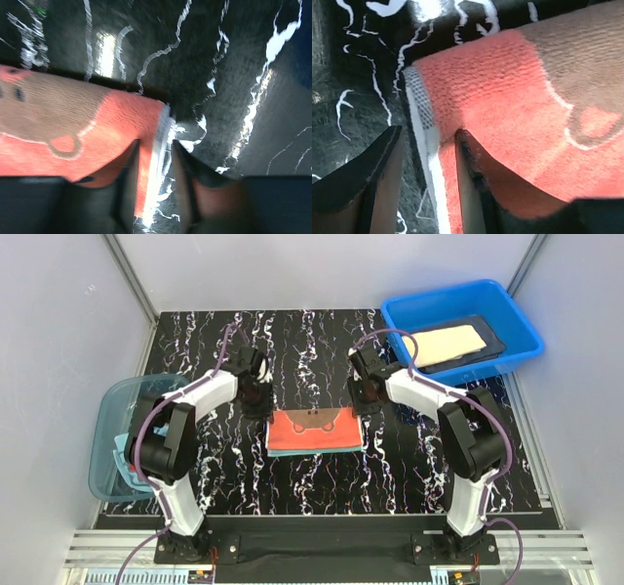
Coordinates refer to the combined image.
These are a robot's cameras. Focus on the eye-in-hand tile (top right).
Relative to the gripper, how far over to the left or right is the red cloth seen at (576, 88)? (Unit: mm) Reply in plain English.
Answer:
Roughly 63 millimeters right for the red cloth seen at (576, 88).
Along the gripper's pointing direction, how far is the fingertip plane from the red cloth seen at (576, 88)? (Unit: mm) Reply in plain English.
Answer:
Roughly 16 millimeters.
